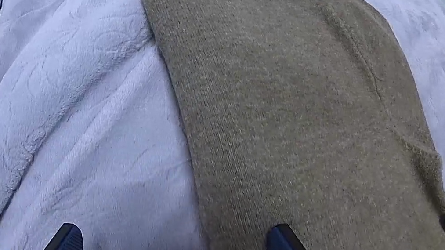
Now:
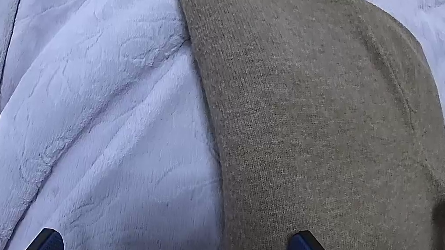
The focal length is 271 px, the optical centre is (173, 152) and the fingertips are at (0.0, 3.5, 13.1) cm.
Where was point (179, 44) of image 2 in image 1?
[150, 36]
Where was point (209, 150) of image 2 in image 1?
[181, 130]
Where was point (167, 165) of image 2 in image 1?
[141, 147]
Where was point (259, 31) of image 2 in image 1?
[211, 14]
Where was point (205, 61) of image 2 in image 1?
[166, 48]
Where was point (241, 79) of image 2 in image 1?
[196, 56]
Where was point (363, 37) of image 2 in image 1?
[323, 12]
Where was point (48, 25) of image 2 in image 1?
[28, 27]
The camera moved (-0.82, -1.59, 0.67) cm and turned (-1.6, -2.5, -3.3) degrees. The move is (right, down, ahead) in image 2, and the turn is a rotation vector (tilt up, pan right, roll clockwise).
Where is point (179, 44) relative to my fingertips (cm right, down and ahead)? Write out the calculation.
In image 1: (150, 36)
Lens distortion: too large to triangulate
Depth: about 16.8 cm
Right of the camera: about 0.4 cm
Down from the camera: about -7.1 cm
From the fingertips = (right, down, depth) - fingertips = (0.4, -7.1, 16.8) - (0.0, 3.5, 13.1) = (0.4, -10.6, 3.7) cm
Between the fingers? no
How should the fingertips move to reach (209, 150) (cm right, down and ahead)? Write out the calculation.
In image 1: (181, 130)
Lens distortion: small
Without the rotation = (181, 130) rotated by (1.6, 2.5, 3.3) degrees = (194, 123)
Parallax in y = 123 - 150 = -27 px
Pixels from centre = 123 - 152 = -29 px
Depth = (focal length * move down - pixels from centre * move ahead) / parallax = (271 * (-1.59) - (-29) * 0.67) / (-27) = (-430.89 - (-19.43)) / (-27) = -411.46 / (-27) = 15.2 cm
Right of the camera = (x - centre x) * depth / focal length = (209 - 173) * 15.2 / 271 = 2.0 cm
Down from the camera = (y - centre y) * depth / focal length = (150 - 152) * 15.2 / 271 = -0.1 cm
From the fingertips = (right, down, depth) - fingertips = (2.0, -0.1, 15.2) - (0.0, 3.5, 13.1) = (2.0, -3.6, 2.1) cm
Between the fingers? no
